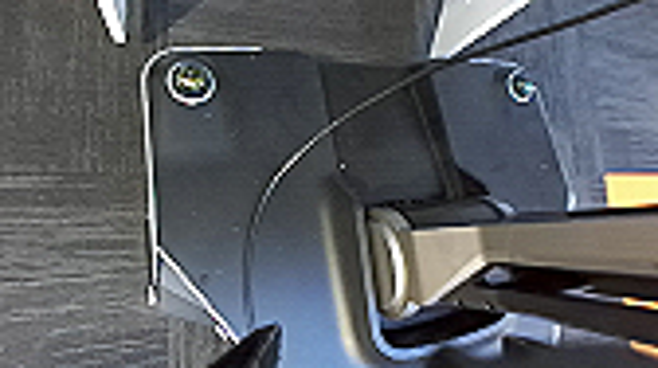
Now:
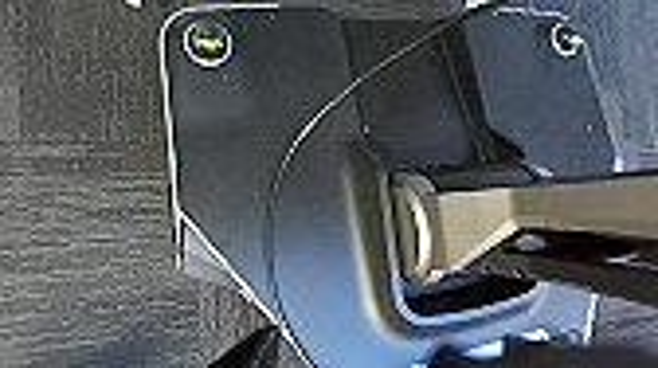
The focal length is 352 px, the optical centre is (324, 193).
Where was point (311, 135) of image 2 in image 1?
[291, 170]
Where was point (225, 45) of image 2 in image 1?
[207, 84]
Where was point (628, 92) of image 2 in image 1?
[577, 133]
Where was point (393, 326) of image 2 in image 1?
[370, 359]
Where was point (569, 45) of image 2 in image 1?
[524, 92]
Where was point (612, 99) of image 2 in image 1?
[564, 139]
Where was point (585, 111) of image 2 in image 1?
[540, 152]
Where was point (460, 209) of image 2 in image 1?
[433, 245]
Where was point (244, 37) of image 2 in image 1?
[226, 77]
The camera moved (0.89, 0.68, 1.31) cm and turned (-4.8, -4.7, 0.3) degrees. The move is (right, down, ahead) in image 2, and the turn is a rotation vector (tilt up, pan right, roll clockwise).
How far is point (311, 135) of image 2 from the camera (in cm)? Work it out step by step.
Match in image 1: (291, 170)
Lens distortion: small
With the camera's turn undone = (291, 170) rotated by (4.8, 4.7, -0.3) degrees = (320, 140)
Disparity in x = 320 - 311 = 9 px, too small to triangulate
Depth ≈ 42.8 cm
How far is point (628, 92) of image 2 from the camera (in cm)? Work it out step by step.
Match in image 1: (577, 133)
Lens distortion: small
With the camera's turn undone = (577, 133) rotated by (4.8, 4.7, -0.3) degrees = (629, 95)
Disparity in y = 95 - 92 = 3 px, too small to triangulate
Depth ≈ 97.8 cm
